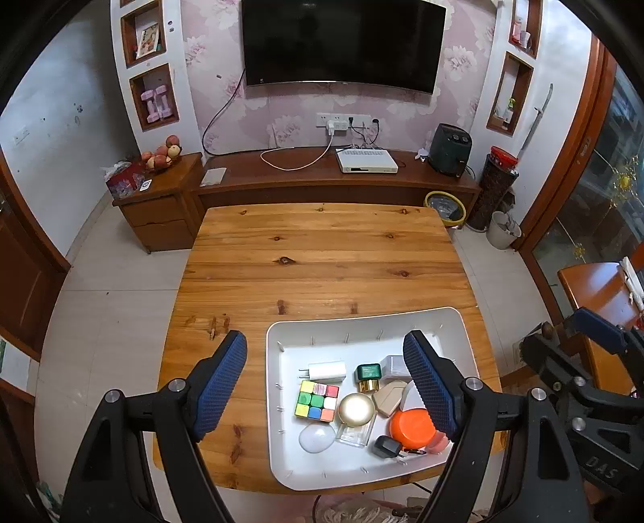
How far off is the point at x=295, y=74 from whoever took this picture? No need to be exact. around 99 cm
How far off is the point at x=160, y=231 from whoever took this picture? No need to be exact. around 122 cm
How far off is the point at x=325, y=148 from whoever took this picture? No need to be exact. around 143 cm
How far off is the point at x=258, y=185 from whoever took this picture? No need to be exact. around 119 cm
How far off is the point at x=377, y=360 from whoever took this picture? No need to be exact. around 40 cm
How far off is the point at x=511, y=343 from whoever took this picture? No need to be exact. around 105 cm
Tell me how far into the scene the point at x=123, y=318 sits, measured from the camera. No need to be exact. around 106 cm
What distance separates the point at x=258, y=185 from the point at x=295, y=74? No need to be exact. around 65 cm
